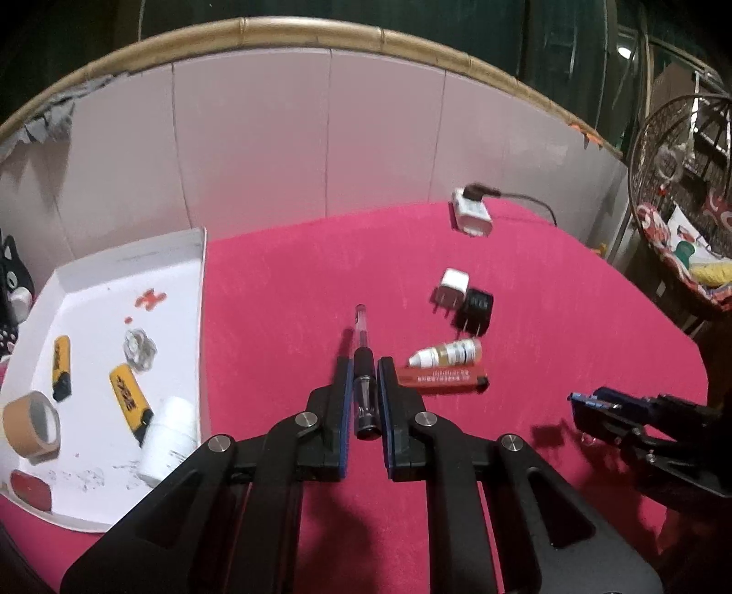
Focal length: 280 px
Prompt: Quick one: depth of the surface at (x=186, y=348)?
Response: Estimated at 20.8 cm.

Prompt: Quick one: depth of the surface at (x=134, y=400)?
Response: Estimated at 14.7 cm.

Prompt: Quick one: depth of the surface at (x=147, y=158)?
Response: Estimated at 23.2 cm.

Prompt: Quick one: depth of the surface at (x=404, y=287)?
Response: Estimated at 29.2 cm.

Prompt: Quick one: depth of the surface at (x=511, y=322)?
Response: Estimated at 26.3 cm.

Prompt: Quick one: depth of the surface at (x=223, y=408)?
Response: Estimated at 17.5 cm.

